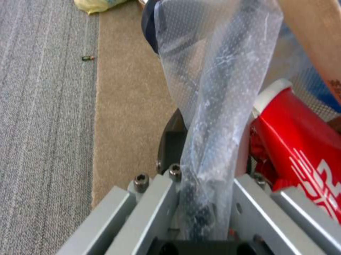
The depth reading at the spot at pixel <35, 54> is 22.9 inches.
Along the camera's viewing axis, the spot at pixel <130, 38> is 25.3 inches out.
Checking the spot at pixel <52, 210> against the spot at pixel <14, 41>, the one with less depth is the spot at pixel <52, 210>.
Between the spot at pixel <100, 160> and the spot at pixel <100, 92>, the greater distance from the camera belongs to the spot at pixel <100, 92>.
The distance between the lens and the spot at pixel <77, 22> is 25.9 inches.
